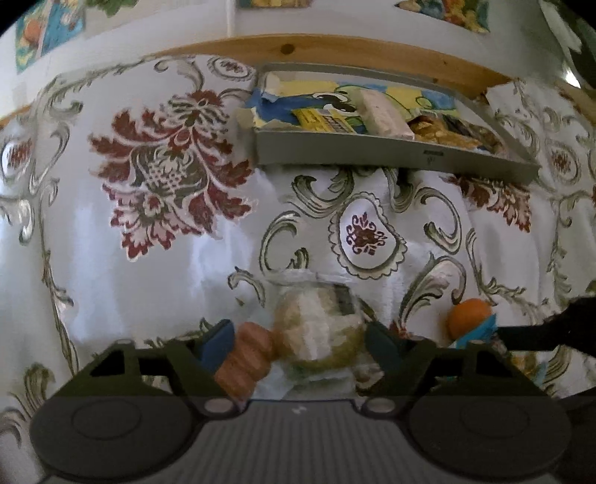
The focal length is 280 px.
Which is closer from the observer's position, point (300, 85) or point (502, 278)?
point (502, 278)

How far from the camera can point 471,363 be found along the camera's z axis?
7.3 centimetres

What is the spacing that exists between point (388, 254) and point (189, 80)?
28.1 centimetres

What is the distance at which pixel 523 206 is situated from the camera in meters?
0.226

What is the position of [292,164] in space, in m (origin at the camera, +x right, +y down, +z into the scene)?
(-0.008, -0.092, 0.259)

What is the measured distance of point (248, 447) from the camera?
4.6cm

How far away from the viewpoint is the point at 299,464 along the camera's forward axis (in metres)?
0.041

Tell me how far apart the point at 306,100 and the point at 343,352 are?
1.078 ft

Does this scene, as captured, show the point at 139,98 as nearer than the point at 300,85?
Yes

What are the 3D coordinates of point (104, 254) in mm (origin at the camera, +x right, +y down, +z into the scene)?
(-133, -3, 154)

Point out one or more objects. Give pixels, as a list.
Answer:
- clear-wrapped bun (317, 328)

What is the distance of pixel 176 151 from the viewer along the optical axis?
8.40 inches

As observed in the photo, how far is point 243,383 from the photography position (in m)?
0.146

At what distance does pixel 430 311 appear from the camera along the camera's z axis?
0.607 feet

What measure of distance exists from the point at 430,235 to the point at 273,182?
0.146m

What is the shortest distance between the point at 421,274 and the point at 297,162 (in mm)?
146

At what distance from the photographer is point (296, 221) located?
0.238 metres

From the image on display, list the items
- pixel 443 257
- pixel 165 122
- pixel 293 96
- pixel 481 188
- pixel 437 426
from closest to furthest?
pixel 437 426
pixel 443 257
pixel 165 122
pixel 481 188
pixel 293 96
